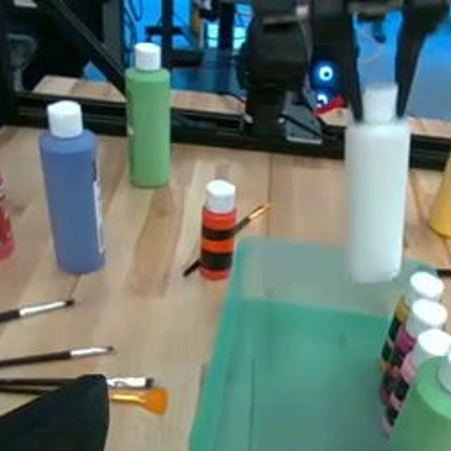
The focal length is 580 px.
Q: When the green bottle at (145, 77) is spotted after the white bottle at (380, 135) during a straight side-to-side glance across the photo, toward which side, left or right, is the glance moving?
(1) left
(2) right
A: (1) left
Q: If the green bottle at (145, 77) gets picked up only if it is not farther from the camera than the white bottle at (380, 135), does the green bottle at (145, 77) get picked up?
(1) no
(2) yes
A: (1) no
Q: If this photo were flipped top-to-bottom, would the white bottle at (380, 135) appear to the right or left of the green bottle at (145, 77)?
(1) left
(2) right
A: (2) right
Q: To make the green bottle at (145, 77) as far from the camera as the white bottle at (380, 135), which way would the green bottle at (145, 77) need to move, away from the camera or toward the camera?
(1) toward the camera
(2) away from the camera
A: (1) toward the camera
